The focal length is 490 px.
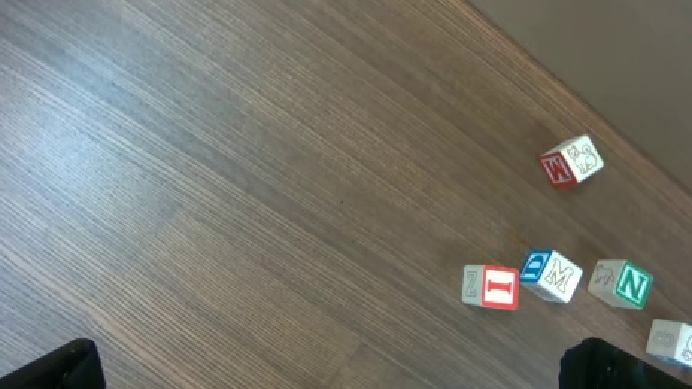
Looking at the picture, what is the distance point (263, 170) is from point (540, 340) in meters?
0.26

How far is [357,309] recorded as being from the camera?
1.185 ft

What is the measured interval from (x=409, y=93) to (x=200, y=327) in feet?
0.79

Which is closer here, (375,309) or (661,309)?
(375,309)

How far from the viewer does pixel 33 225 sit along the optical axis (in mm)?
320

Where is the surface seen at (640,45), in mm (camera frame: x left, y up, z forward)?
(-220, 111, 360)

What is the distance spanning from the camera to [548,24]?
1.285 feet

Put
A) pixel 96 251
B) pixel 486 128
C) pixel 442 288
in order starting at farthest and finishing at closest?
pixel 486 128 → pixel 442 288 → pixel 96 251

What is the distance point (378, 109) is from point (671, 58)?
0.719ft

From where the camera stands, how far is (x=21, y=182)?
0.32 meters

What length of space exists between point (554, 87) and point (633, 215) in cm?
13.4

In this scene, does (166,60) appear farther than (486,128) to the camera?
No

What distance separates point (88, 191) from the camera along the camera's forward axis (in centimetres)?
33.1

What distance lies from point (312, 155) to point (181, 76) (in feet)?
0.37

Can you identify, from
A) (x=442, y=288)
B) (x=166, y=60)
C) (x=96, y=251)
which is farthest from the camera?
(x=442, y=288)

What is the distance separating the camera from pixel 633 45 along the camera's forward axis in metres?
0.36

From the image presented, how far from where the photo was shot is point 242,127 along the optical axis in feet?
1.18

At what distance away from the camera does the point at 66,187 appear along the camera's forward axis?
1.076ft

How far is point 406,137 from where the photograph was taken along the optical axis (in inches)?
15.31

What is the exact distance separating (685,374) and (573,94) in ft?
0.86

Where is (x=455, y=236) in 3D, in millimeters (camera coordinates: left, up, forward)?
(-87, -33, 387)

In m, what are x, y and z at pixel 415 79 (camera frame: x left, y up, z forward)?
(-0.057, 0.094, 0.398)

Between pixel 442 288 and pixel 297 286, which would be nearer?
pixel 297 286
